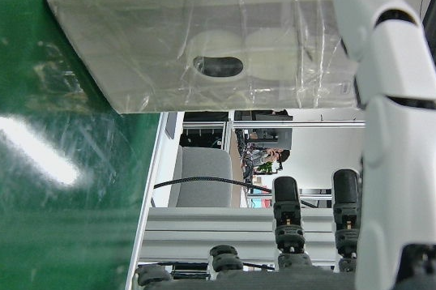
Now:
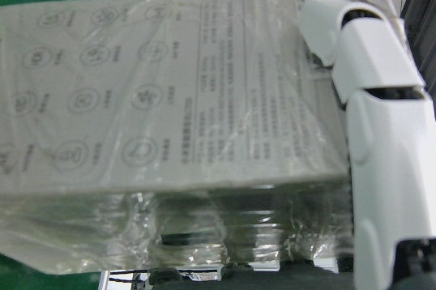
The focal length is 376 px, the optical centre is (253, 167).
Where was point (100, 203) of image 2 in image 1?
moved
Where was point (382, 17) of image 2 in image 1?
moved
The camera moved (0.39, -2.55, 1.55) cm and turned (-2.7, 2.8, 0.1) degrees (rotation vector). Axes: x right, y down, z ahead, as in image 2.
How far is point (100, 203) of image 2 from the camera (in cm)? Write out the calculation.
Same point in image 1: it moved, so can't triangulate
Depth ~ 12.3 cm
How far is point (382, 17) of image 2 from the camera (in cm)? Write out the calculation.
Same point in image 1: it moved, so can't triangulate
Depth ~ 9.9 cm
